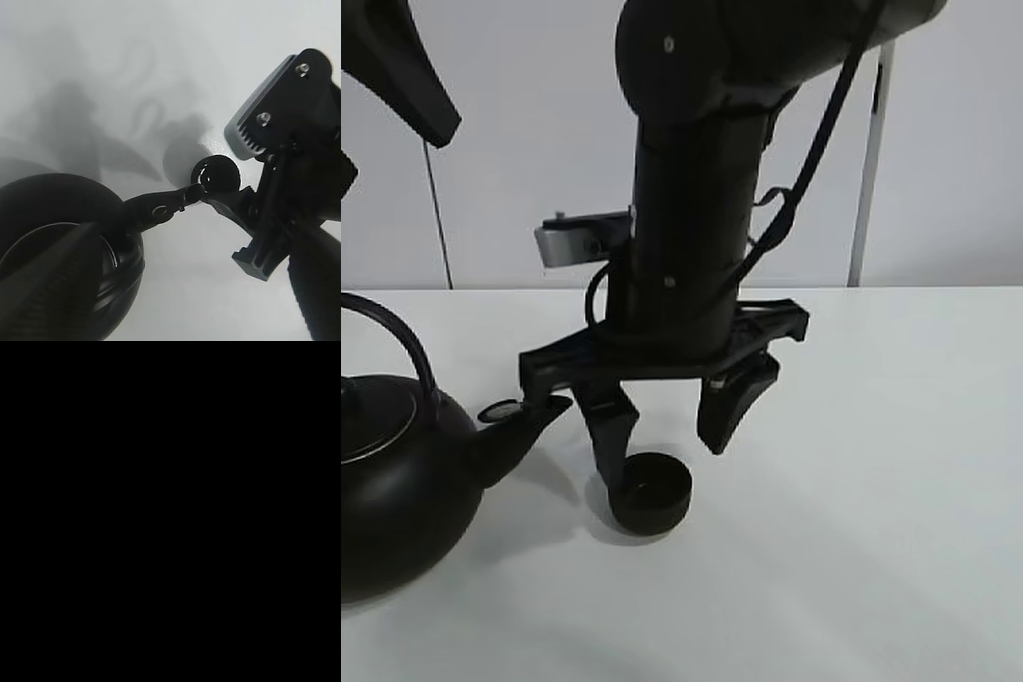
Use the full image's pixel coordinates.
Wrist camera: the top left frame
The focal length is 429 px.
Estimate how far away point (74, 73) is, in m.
0.360
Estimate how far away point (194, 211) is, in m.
0.380
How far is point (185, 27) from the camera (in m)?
0.407
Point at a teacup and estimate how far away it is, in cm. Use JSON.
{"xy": [216, 174], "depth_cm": 37.8}
